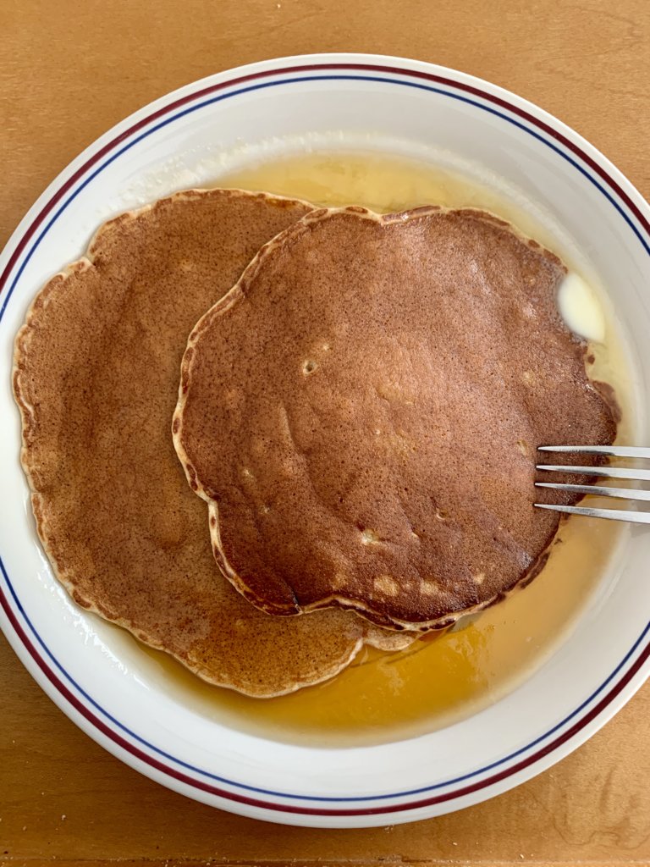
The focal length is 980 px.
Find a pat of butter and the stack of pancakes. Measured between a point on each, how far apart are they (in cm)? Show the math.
Pat of butter: pixel (581, 309), depth ≈ 33.1 cm
Stack of pancakes: pixel (295, 428), depth ≈ 31.3 cm
Offset across the image ≈ 10.4 cm
Depth offset = 33.1 - 31.3 = 1.8 cm
Distance = sqrt(offset across the image^2 + depth offset^2) = sqrt(10.4^2 + 1.8^2) = 10.6 cm
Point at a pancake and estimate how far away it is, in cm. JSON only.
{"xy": [132, 446], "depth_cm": 32.0}
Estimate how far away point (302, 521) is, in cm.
31.3
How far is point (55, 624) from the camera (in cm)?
31.9
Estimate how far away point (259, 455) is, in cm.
31.3
